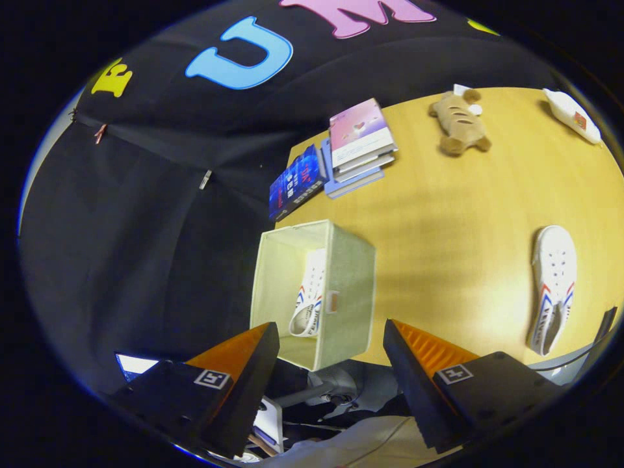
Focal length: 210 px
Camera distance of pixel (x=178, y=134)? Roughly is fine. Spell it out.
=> eighty centimetres
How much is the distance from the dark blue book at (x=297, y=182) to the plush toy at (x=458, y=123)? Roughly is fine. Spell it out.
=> forty-nine centimetres
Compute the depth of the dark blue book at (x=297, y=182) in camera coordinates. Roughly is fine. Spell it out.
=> sixty-four centimetres
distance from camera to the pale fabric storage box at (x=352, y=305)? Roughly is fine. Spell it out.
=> thirty-five centimetres
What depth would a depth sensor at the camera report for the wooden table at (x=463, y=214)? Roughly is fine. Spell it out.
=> thirty-three centimetres
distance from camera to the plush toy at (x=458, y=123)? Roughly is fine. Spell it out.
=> thirty-one centimetres
